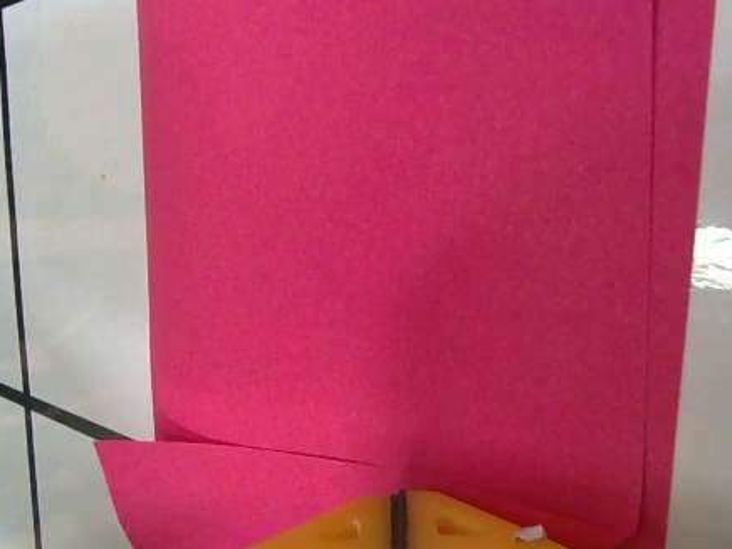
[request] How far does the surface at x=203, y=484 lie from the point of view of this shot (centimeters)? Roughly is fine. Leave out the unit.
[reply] 12
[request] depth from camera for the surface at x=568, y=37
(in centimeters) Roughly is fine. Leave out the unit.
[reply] 7
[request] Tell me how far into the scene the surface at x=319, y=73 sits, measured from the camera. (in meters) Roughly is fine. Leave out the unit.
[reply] 0.10
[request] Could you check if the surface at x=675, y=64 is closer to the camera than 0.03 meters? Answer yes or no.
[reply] No.
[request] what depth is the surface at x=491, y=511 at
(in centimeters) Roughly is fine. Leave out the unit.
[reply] 9
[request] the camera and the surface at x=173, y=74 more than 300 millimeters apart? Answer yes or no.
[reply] No.
